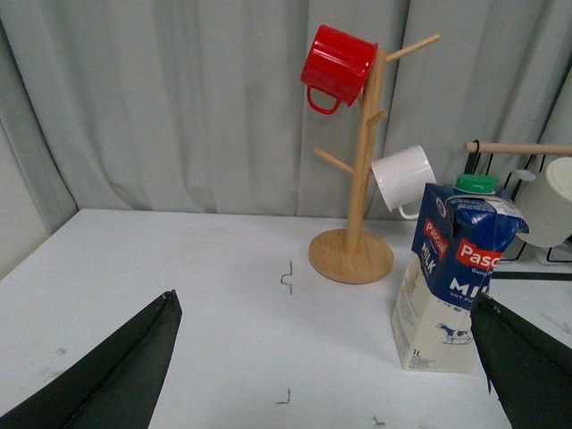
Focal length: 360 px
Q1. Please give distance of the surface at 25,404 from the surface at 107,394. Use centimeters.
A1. About 1.3 centimeters.

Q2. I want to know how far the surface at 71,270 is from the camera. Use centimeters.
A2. About 51.2 centimeters.

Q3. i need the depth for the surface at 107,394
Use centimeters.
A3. About 6.7 centimeters.

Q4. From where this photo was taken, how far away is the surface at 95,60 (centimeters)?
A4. About 49.5 centimeters.

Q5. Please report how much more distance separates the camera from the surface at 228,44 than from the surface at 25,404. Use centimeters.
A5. About 40.0 centimeters.

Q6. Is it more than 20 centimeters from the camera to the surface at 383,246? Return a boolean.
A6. True

